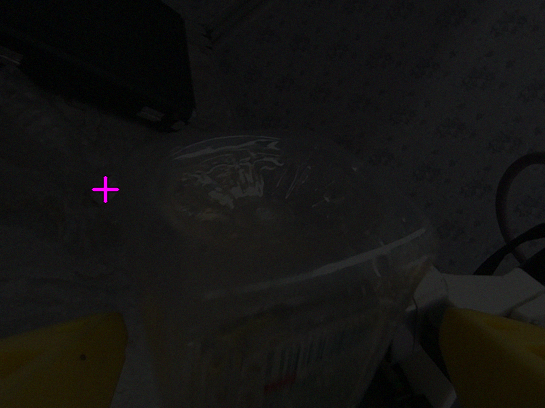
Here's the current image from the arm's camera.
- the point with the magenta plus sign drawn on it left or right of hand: left
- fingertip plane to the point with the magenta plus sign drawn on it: 28 centimetres
